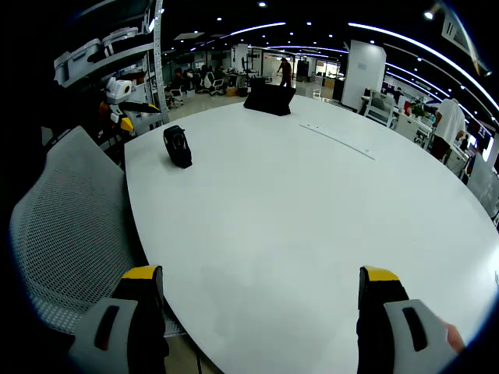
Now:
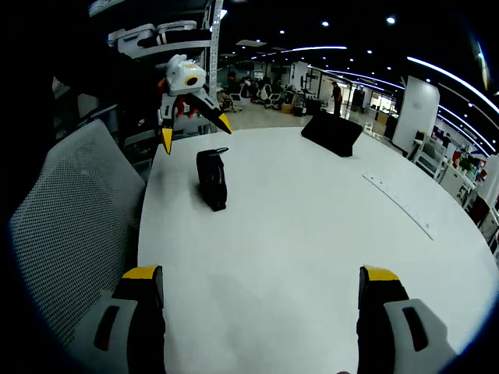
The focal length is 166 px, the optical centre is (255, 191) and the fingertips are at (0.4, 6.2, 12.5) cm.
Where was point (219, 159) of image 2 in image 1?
[181, 130]
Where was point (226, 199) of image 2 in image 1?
[191, 158]
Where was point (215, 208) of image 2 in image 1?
[184, 166]
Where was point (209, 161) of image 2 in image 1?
[174, 132]
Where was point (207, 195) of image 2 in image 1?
[176, 158]
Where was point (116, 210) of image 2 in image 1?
[106, 200]
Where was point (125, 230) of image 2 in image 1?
[117, 213]
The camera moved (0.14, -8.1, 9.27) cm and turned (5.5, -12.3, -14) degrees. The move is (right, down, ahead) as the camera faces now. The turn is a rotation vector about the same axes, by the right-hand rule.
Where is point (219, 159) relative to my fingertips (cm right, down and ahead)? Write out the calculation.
Same point in image 1: (181, 130)
Lens distortion: too large to triangulate
Estimated depth ≈ 28.5 cm
Right of the camera ≈ -6.4 cm
Down from the camera ≈ -5.7 cm
From the fingertips = (right, down, depth) − fingertips = (-6.4, -5.7, 28.5) − (0.4, 6.2, 12.5) = (-6.8, -11.9, 16.0) cm
Between the fingers? no
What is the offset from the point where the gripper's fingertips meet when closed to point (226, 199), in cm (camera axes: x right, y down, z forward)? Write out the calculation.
Same point in image 1: (191, 158)
Lens distortion: too large to triangulate
Estimated depth ≈ 30.1 cm
Right of the camera = (x − centre x) × depth ÷ focal length = (226 − 255) × 30.1 ÷ 166 = -5.3 cm
Down from the camera = (y − centre y) × depth ÷ focal length = (199 − 191) × 30.1 ÷ 166 = 1.5 cm
From the fingertips = (right, down, depth) − fingertips = (-5.3, 1.5, 30.1) − (0.4, 6.2, 12.5) = (-5.7, -4.7, 17.6) cm
Between the fingers? no
